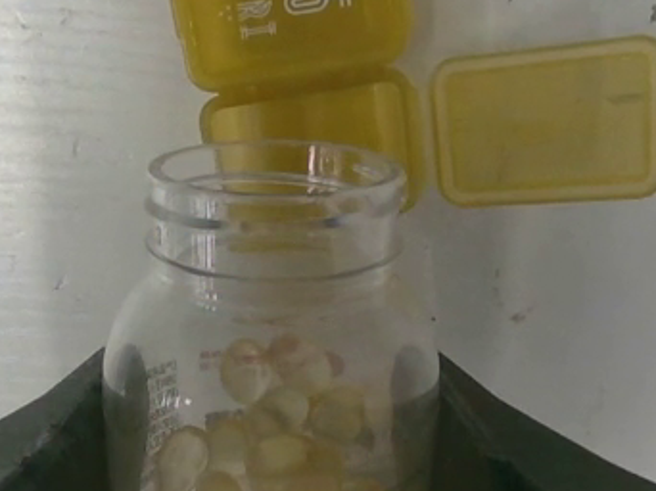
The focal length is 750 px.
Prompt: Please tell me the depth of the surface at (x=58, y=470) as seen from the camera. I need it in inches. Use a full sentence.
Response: The z-distance from the camera to the surface at (x=58, y=470) is 3.4 inches.

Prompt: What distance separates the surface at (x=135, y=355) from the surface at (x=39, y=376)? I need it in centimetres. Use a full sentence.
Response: Between the surface at (x=135, y=355) and the surface at (x=39, y=376), the distance is 8.7 centimetres.

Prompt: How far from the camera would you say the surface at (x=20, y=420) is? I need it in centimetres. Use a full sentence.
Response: The surface at (x=20, y=420) appears at a camera distance of 9.6 centimetres.

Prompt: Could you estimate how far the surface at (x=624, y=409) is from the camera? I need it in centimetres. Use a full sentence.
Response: The depth of the surface at (x=624, y=409) is 18.9 centimetres.

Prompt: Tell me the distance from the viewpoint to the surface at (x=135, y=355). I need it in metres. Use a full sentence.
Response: The camera sees the surface at (x=135, y=355) at a depth of 0.101 metres.

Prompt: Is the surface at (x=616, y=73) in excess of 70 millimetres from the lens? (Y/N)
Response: Y

